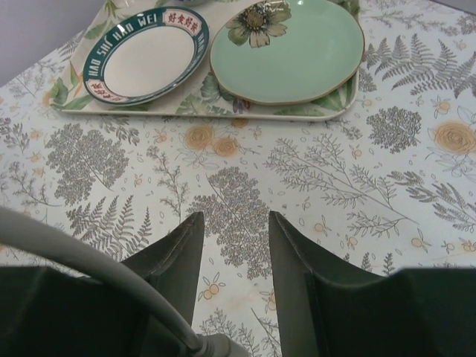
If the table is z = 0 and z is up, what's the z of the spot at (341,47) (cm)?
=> 2.0
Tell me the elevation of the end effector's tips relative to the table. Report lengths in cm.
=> 15.3
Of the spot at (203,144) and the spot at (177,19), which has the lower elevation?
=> spot at (203,144)
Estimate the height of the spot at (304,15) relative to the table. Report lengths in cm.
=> 2.0
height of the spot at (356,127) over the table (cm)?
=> 0.0
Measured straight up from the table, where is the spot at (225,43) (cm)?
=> 2.5
